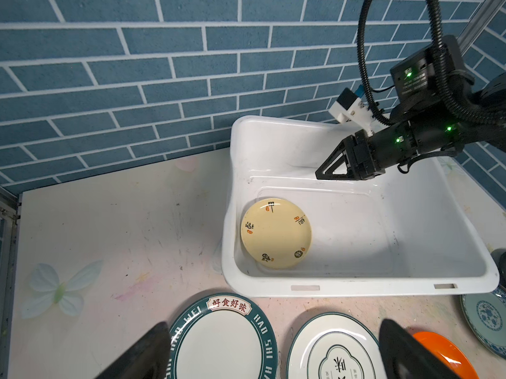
Operator: Do I correct left or right to get aligned with the cream plate near (276, 226)? Tell me briefly.
Robot: That's right.
Operator: Gripper needs to face the blue-green patterned plate near (221, 332). What's the shift across and up/down, in cm? Tell me briefly.
Robot: Move the gripper 8.3cm left and 24.5cm down.
Operator: What distance along the pointing axis separates the jaws from the blue-green patterned plate near (221, 332), in cm? Tell me briefly.
Robot: Something like 17.0cm.
